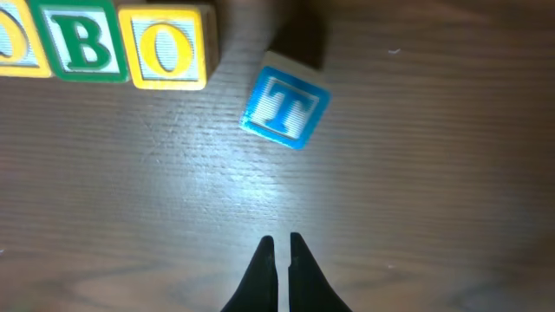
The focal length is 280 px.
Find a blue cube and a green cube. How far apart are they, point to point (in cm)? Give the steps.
Blue cube: pixel (288, 102), depth: about 11.7 cm
Green cube: pixel (78, 27), depth: about 10.1 cm
Offset in the image plane: about 8.1 cm
Depth offset = 11.7 - 10.1 = 1.6 cm
Distance = sqrt(offset in the image plane^2 + depth offset^2) = sqrt(8.1^2 + 1.6^2) = 8.3 cm
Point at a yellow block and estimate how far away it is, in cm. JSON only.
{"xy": [23, 63], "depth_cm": 10.8}
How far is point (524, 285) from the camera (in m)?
0.225
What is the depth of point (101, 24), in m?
0.101
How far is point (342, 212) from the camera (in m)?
0.186
